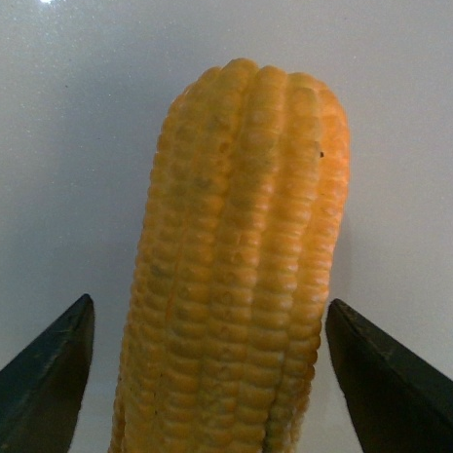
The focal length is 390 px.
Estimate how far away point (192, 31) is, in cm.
12.5
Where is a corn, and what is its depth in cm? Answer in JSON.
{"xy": [250, 172], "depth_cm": 7.9}
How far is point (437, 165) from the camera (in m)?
0.123
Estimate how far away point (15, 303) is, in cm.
13.2
